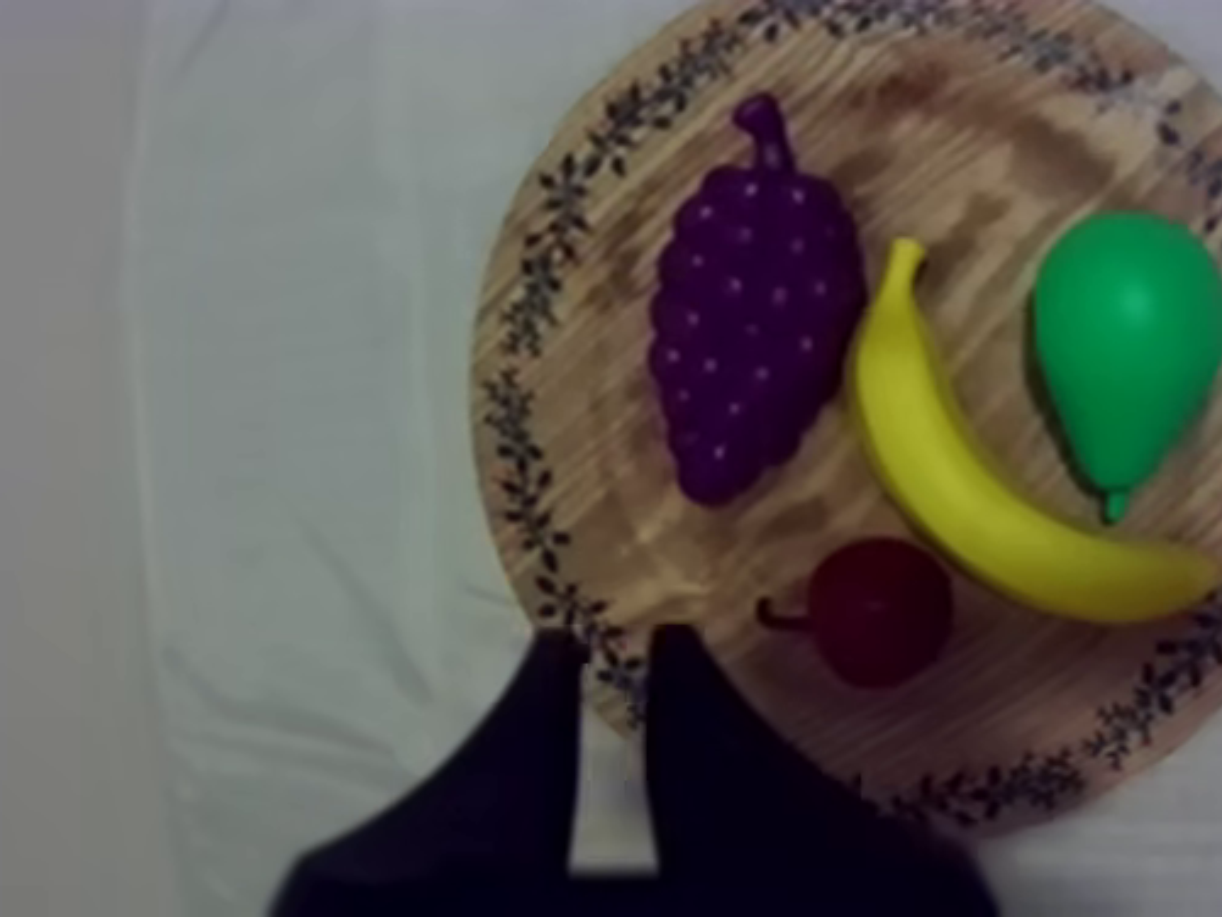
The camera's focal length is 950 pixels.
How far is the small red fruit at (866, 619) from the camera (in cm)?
31.2
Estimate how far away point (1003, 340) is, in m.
0.304
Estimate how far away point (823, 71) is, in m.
0.315
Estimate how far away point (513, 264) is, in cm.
37.2
